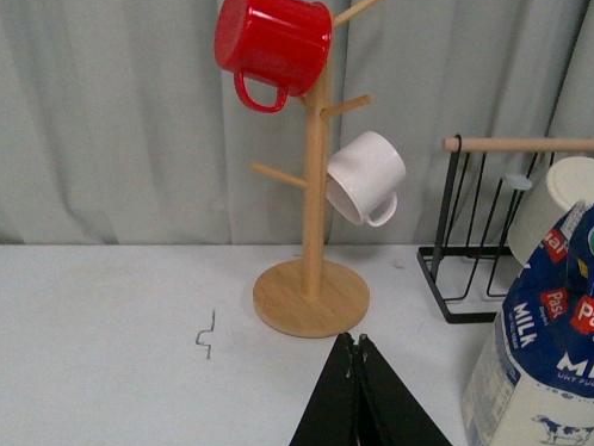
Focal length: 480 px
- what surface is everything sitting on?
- It's a plain white tabletop with a pale grey curtain behind it.
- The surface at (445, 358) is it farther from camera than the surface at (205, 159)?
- no
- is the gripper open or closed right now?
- looks closed
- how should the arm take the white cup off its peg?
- grip gently, slide outward along peg
